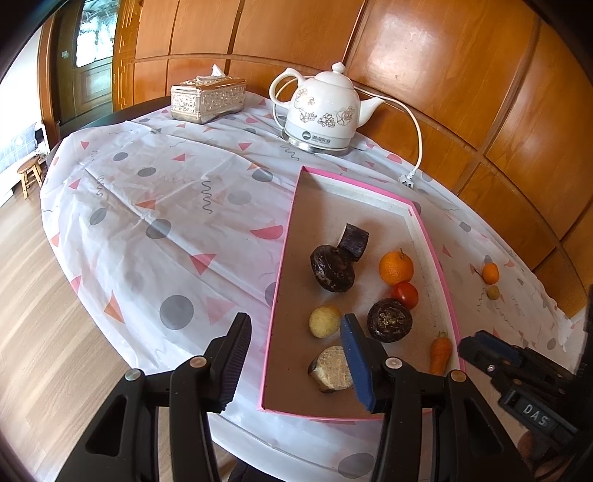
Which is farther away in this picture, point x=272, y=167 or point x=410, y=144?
point x=410, y=144
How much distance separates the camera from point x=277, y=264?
218 millimeters
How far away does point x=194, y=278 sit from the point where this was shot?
185 millimeters
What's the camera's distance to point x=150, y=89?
685 millimeters
